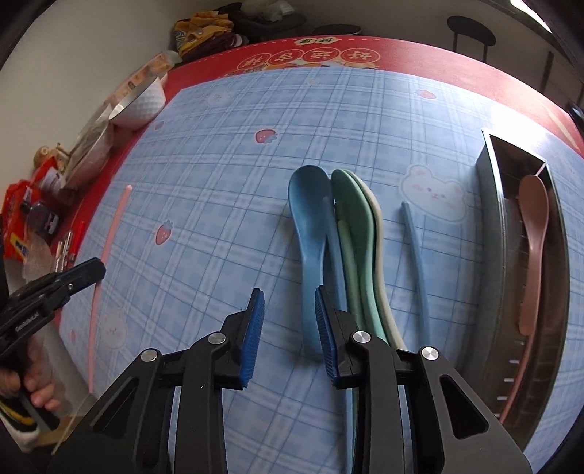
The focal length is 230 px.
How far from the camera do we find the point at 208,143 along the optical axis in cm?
26.3

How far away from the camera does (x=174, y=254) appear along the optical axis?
20.8cm

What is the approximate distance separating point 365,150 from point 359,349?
0.18m

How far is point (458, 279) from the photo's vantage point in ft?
0.43

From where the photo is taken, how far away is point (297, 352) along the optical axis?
14.6cm

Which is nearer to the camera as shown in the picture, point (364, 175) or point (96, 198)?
point (364, 175)

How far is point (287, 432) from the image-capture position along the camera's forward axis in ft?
0.40

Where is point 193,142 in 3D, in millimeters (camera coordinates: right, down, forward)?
(-133, -141, 276)

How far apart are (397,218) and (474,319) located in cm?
10.2

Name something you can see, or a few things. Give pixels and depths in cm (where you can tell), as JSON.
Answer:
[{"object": "mat", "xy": [226, 182], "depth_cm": 22.3}, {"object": "light blue chopstick", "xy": [416, 255], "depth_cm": 14.5}, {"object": "tray", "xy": [493, 226]}]

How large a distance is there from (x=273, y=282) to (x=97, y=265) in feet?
0.51

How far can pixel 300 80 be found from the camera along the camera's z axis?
0.899ft

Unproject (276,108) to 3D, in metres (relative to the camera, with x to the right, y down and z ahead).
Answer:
(-0.015, -0.173, 0.255)

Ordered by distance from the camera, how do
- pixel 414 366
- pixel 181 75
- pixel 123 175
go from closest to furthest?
pixel 414 366, pixel 123 175, pixel 181 75

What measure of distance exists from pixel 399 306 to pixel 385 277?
0.93 inches

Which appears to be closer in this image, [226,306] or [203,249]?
[226,306]

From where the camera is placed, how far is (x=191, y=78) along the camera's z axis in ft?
1.35

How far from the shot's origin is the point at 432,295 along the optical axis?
5.31 inches
